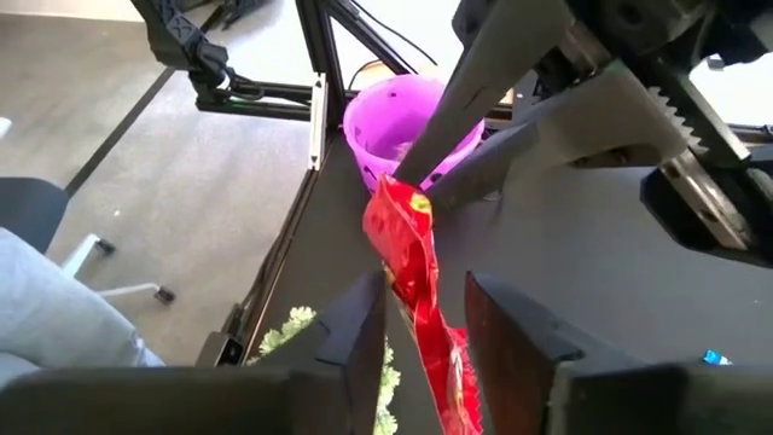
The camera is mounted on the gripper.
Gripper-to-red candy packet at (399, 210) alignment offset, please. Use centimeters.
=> Before approaching the red candy packet at (399, 210), the arm must first move 0.9 centimeters left and 2.5 centimeters up.
